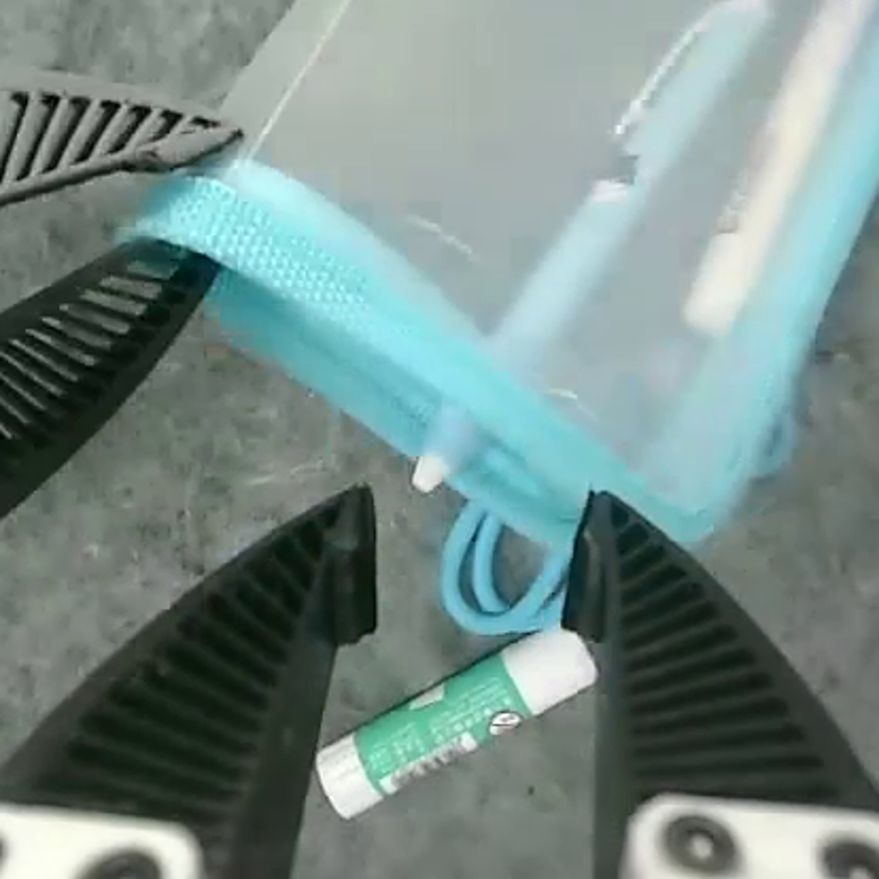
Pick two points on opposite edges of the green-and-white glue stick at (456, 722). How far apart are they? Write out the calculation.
Physical size ≈ 2.0 cm
Edges: (435, 684), (472, 751)
Size in the image = sqrt((472 - 435)^2 + (751 - 684)^2) = 77 px
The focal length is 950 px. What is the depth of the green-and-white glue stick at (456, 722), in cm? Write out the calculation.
Depth = focal length * physical size / size in the image = 950 * 2.0 / 77 = 24.7 cm
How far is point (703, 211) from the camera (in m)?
0.235
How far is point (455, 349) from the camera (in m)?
0.155
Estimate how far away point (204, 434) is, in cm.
25.4
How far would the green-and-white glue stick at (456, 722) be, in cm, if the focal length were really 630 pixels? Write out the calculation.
Depth = focal length * physical size / size in the image = 630 * 2.0 / 77 = 16.4 cm
